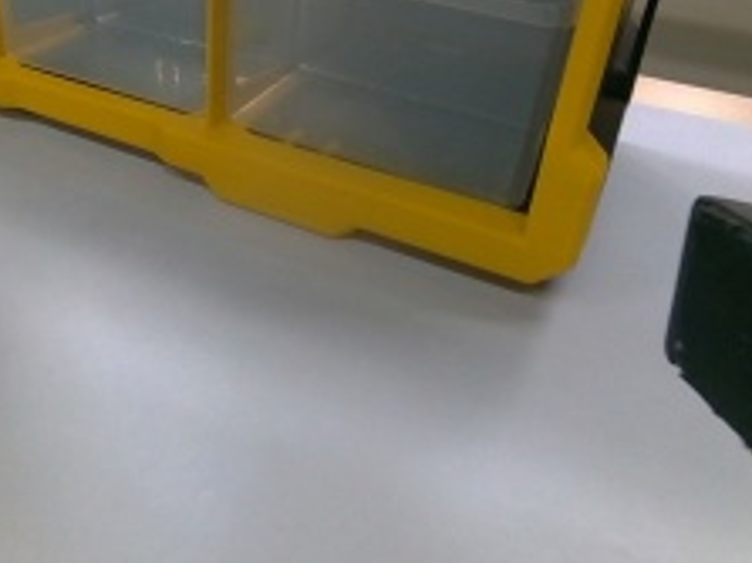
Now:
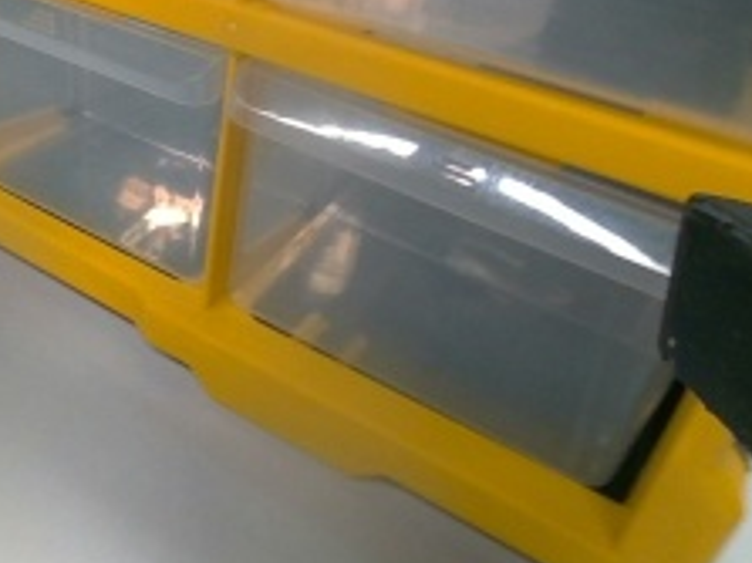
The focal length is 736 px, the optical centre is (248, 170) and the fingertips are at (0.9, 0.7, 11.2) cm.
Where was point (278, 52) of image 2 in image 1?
out of view
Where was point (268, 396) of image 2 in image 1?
[266, 186]
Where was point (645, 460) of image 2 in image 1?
[538, 166]
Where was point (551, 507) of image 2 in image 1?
[477, 216]
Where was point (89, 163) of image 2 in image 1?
[106, 50]
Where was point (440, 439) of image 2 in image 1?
[398, 192]
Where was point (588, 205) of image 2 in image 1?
out of view
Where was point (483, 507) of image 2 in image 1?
[431, 231]
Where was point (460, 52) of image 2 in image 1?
out of view
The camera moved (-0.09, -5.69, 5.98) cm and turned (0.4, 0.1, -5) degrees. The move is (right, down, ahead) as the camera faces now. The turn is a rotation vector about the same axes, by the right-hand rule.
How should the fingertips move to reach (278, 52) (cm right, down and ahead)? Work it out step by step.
In image 1: out of view, so can't triangulate
Depth ~ 17.4 cm
Right of the camera = (x - centre x) * depth / focal length = (278 - 248) * 17.4 / 736 = 0.7 cm
Down from the camera = (y - centre y) * depth / focal length = (52 - 170) * 17.4 / 736 = -2.8 cm
Offset = (right, down, depth) - fingertips = (0.7, -2.8, 17.4) - (0.9, 0.7, 11.2) = (-0.2, -3.5, 6.2) cm
Between the fingers? no
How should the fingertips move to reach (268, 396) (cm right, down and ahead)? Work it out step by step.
In image 1: (266, 186)
Lens distortion: small
Without the rotation = (266, 186) rotated by (-0.4, -0.1, 5) degrees = (263, 193)
Shift in y = 193 - 396 = -203 px
Pixels from centre = 193 - 170 = 23 px
Depth = (focal length * move down - pixels from centre * move ahead) / shift = (736 * (-5.69) - 23 * 5.98) / (-203) = (-4187.84 - 137.54) / (-203) = -4325.38 / (-203) = 21.3 cm
Right of the camera = (x - centre x) * depth / focal length = (268 - 248) * 21.3 / 736 = 0.6 cm
Down from the camera = (y - centre y) * depth / focal length = (396 - 170) * 21.3 / 736 = 6.5 cm
Offset = (right, down, depth) - fingertips = (0.6, 6.5, 21.3) - (0.9, 0.7, 11.2) = (-0.3, 5.8, 10.1) cm
Between the fingers? no
